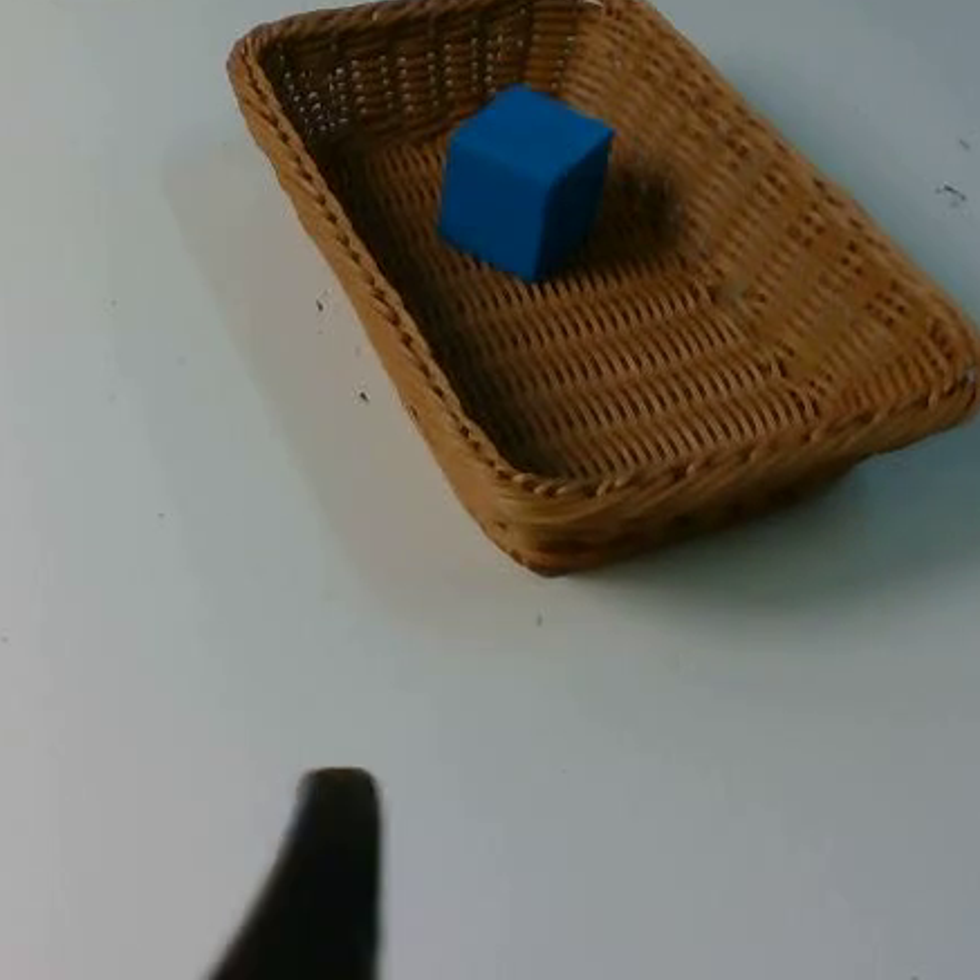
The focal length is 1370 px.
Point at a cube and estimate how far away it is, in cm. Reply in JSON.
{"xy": [525, 178], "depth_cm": 54.2}
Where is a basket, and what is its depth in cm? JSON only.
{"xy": [395, 330], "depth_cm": 48.0}
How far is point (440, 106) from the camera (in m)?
0.644
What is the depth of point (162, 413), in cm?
53.7
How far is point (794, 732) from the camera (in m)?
0.451
